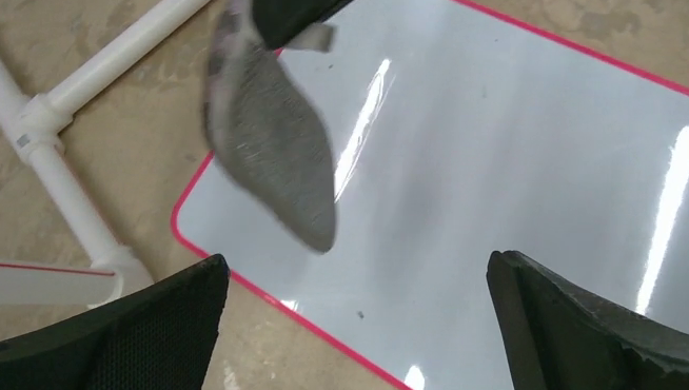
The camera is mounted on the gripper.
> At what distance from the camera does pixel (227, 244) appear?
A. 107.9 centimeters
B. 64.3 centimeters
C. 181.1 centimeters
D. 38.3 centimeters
D. 38.3 centimeters
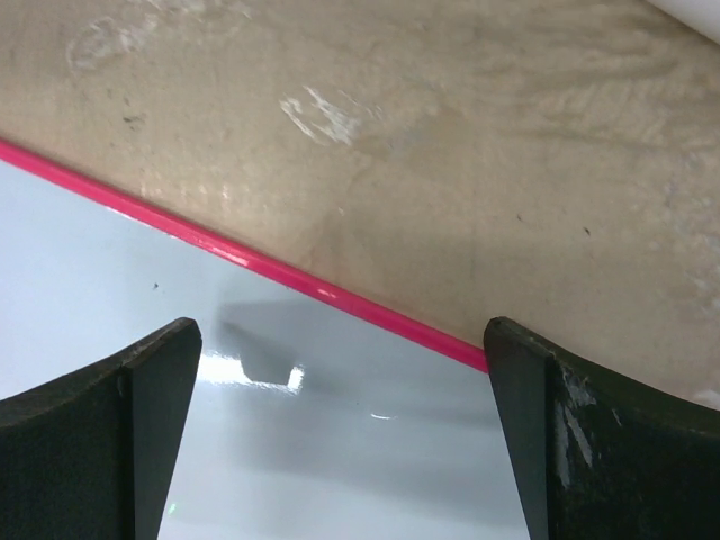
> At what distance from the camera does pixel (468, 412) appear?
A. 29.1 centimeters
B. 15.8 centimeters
B. 15.8 centimeters
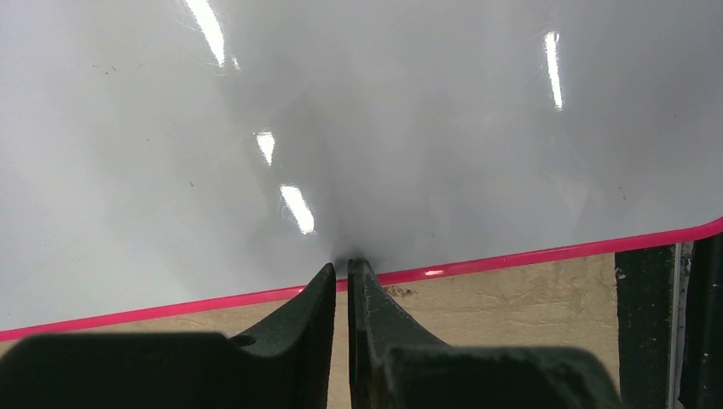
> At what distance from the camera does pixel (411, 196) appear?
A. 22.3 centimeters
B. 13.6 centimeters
B. 13.6 centimeters
